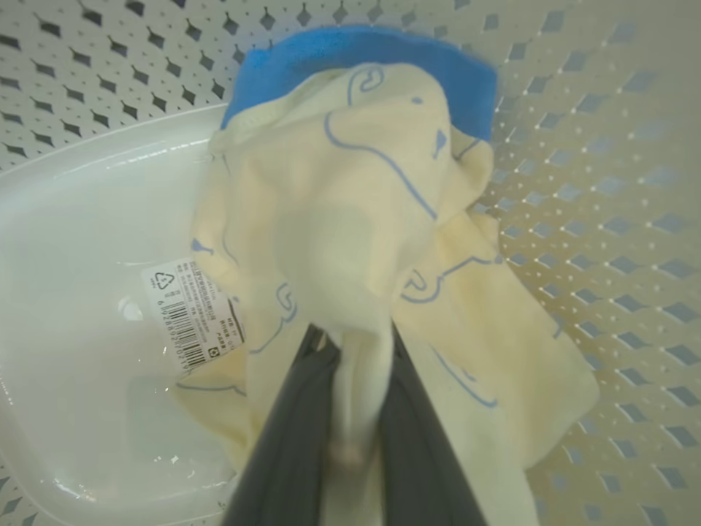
I'd like the distance from the camera to pixel [150, 380]. Measure in inches. Tell me briefly.
=> The camera is 7 inches from pixel [150, 380].
What depth does the camera see pixel [40, 252] at (inches)? Tell me briefly.
=> It's about 6 inches away.
What depth does the camera see pixel [48, 191] at (inches)? Tell me briefly.
=> I'd estimate 6 inches.
